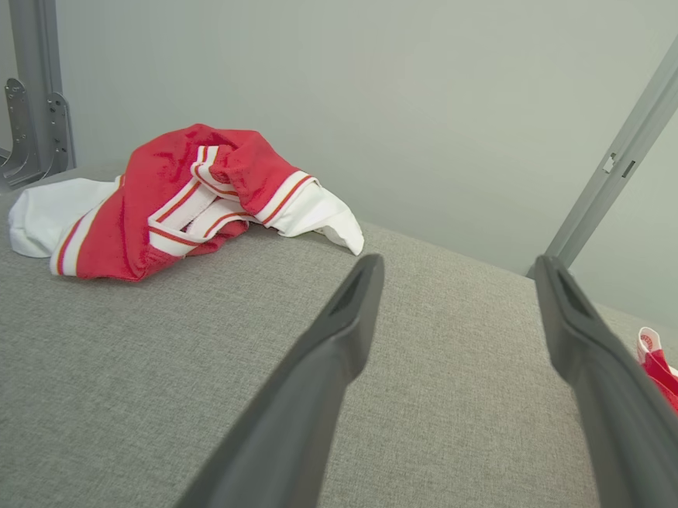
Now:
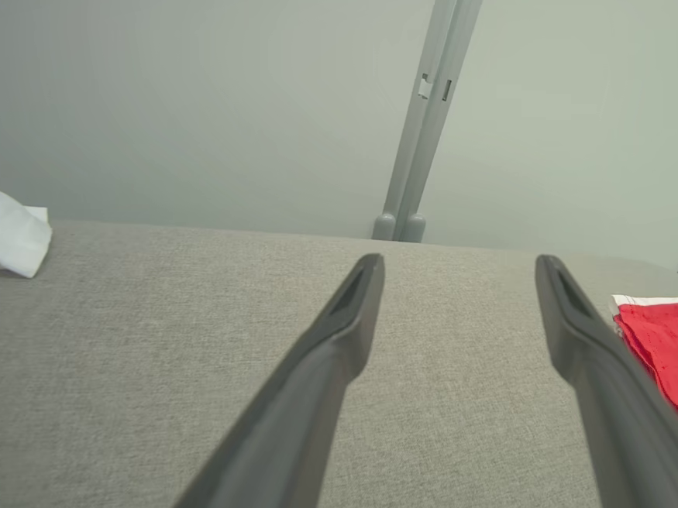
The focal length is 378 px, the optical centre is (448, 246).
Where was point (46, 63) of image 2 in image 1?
[342, 102]
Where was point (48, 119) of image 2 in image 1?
[329, 139]
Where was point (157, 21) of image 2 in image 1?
[424, 86]
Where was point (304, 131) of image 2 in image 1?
[499, 182]
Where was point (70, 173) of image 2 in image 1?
[328, 179]
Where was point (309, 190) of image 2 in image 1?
[486, 229]
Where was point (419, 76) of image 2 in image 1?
[608, 154]
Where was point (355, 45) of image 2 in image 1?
[561, 123]
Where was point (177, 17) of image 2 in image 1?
[438, 85]
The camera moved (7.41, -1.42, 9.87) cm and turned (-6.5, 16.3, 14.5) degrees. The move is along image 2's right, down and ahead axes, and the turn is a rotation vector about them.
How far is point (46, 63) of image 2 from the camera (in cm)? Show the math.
Same point in image 1: (342, 102)
Lens distortion: too large to triangulate
Depth ≈ 40.2 cm
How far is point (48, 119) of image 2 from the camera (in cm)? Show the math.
Same point in image 1: (329, 139)
Lens distortion: too large to triangulate
Depth ≈ 43.0 cm
